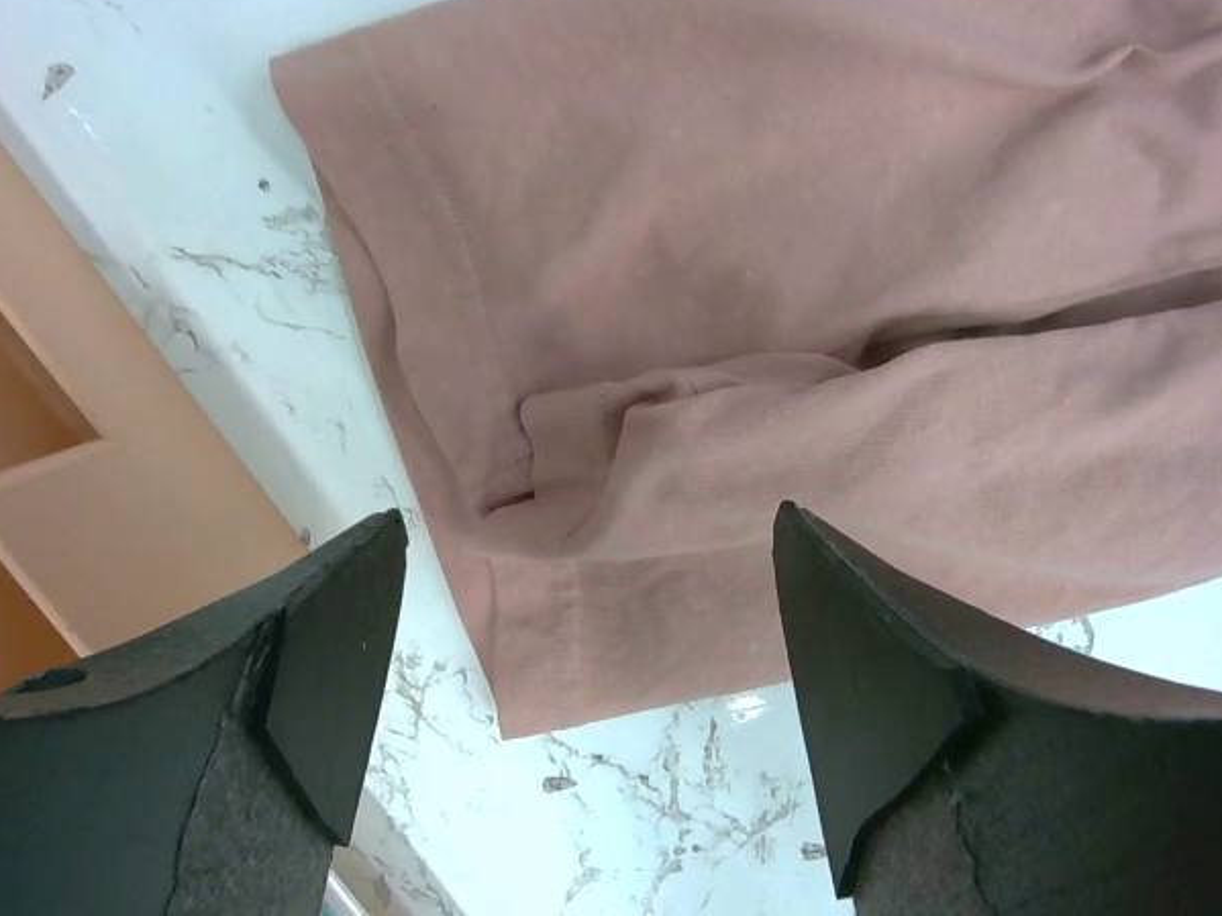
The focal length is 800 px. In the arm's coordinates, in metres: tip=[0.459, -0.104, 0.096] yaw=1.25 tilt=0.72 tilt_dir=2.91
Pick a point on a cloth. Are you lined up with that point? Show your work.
Cloth: at (849, 227)
Going straight down, the gripper lands at: (607, 461)
Error right in the image ≈ 0.064 m
Error up in the image ≈ 0.061 m
Image right, in the arm's axes = (cos(yaw), sin(yaw)) = (cos(1.25), sin(1.25)) = (0.315, 0.949)
Image up, in the arm's axes = (-sin(yaw), cos(yaw)) = (-0.949, 0.315)
Move = error right · image right + error up · image up = 0.064 · (0.315, 0.949) + 0.061 · (-0.949, 0.315) = (-0.038, 0.080) m
Goal = tip + move = (0.459, -0.104) + (-0.038, 0.080) = (0.421, -0.024) m
Distance to move = √((-0.038)² + 0.080²) = 0.089 m
Lined up (within 0.02 m)? 0.089 ≥ 0.02, so no
